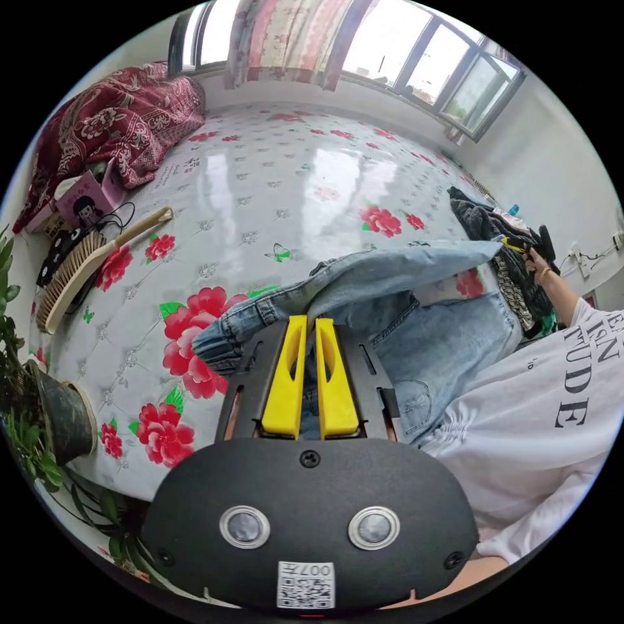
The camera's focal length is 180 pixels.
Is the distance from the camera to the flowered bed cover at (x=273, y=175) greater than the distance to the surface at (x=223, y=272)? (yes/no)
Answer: yes
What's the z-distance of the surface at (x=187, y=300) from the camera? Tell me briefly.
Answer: Relative to the camera, the surface at (x=187, y=300) sits at a depth of 29.0 centimeters.
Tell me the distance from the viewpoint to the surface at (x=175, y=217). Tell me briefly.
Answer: Seen from the camera, the surface at (x=175, y=217) lies at a depth of 34.1 centimeters.
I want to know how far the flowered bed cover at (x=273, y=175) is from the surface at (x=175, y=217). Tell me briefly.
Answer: distance from the flowered bed cover at (x=273, y=175) to the surface at (x=175, y=217) is roughly 31.5 centimeters
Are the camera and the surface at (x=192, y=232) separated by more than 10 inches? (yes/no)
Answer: yes
